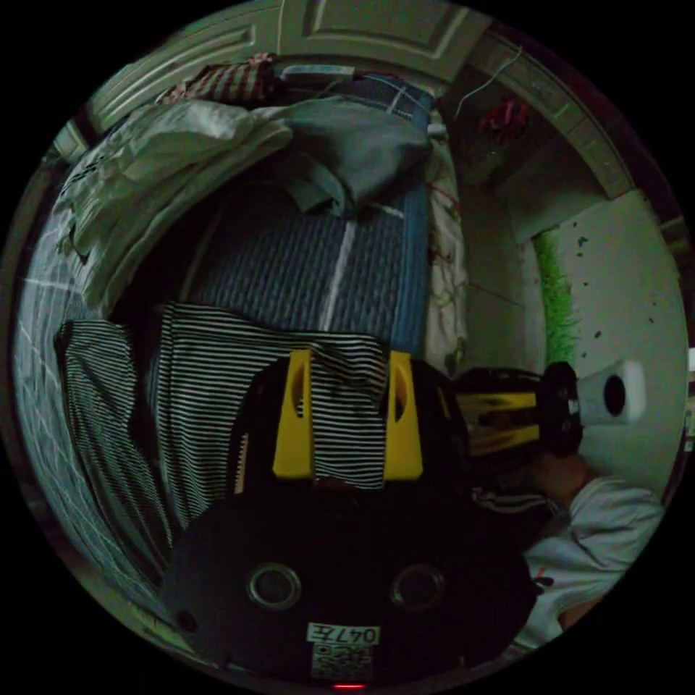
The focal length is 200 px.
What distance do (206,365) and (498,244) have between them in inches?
83.10

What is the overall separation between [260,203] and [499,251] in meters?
1.90

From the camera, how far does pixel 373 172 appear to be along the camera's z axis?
0.974 ft

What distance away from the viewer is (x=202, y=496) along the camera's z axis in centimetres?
25.4

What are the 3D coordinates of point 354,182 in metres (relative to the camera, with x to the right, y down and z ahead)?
(0.007, -0.311, 0.293)

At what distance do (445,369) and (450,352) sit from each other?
0.118ft

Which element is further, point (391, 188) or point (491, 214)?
point (491, 214)

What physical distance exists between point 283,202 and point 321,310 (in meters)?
0.22

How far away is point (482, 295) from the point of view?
1274mm

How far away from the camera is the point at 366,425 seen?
289mm

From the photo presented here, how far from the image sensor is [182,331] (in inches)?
10.53

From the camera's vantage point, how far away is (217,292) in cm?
28.3

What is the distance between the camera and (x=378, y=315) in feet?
1.05

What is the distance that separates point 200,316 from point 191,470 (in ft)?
0.87

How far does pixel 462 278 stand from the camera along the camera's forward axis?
376 millimetres

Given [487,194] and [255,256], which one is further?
[487,194]

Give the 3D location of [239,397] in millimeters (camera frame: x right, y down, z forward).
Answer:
(-168, 66, 278)

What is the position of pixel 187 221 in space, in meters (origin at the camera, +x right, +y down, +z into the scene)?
(-0.309, -0.249, 0.261)

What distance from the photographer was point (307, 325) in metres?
0.30

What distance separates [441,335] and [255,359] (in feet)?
1.04

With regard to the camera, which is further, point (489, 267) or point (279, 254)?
point (489, 267)
